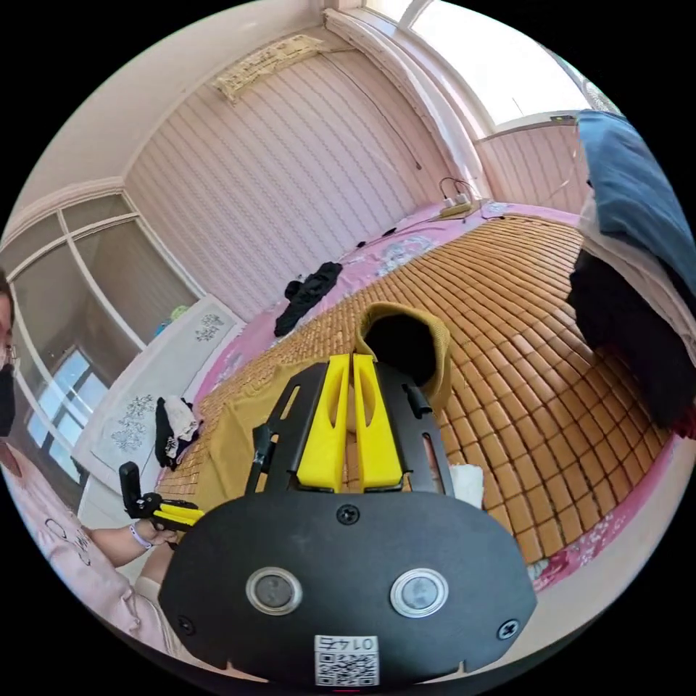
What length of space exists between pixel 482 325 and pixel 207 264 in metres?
2.25

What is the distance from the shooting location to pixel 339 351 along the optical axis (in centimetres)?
55.2

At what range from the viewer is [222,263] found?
5.360ft

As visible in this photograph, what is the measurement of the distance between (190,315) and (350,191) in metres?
1.75

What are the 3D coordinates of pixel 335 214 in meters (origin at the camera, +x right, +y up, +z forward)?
(-0.116, 1.199, 1.481)

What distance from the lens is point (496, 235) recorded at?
50.7 centimetres

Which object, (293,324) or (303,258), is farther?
(303,258)

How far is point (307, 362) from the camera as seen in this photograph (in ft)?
1.99

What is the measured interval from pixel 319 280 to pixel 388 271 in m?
0.53

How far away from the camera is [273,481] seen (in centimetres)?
5.7

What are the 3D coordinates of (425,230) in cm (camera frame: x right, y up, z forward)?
(40.3, 66.6, 91.7)

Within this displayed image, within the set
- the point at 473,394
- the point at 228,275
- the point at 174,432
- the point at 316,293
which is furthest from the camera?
the point at 228,275

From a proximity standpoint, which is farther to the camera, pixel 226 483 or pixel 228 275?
pixel 228 275

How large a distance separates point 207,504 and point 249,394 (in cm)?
41.5

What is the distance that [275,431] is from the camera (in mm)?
73

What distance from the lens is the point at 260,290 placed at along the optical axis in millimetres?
1855

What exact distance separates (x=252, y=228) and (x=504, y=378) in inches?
78.98

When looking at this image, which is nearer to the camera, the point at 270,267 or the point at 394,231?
the point at 394,231

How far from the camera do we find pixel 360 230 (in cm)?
157.9

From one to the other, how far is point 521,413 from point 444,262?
0.54 metres

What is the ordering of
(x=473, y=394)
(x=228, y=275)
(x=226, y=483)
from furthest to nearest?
(x=228, y=275)
(x=226, y=483)
(x=473, y=394)

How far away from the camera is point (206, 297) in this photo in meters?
1.73

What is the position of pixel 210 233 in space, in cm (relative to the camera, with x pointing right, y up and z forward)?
(-128.8, 115.2, 143.4)
